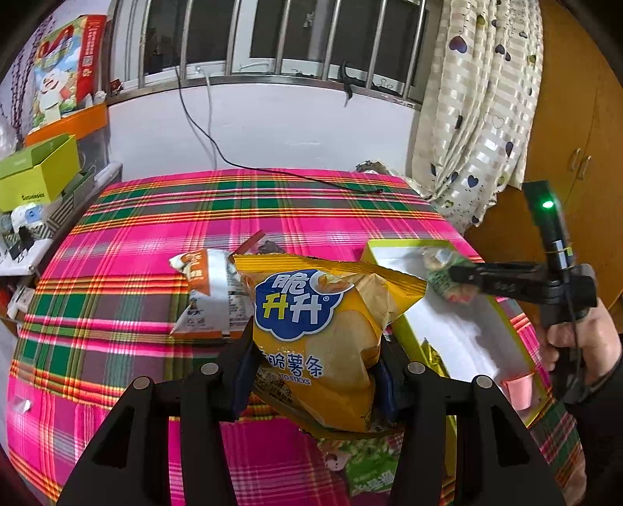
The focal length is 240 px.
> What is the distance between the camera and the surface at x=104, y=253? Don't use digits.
ten inches
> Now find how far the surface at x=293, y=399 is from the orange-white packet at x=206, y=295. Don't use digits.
five inches
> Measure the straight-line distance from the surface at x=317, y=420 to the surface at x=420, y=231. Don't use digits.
fifteen inches
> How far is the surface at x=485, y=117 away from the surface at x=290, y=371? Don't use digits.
thirty-six inches
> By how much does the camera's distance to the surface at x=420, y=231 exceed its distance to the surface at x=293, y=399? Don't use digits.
twelve inches
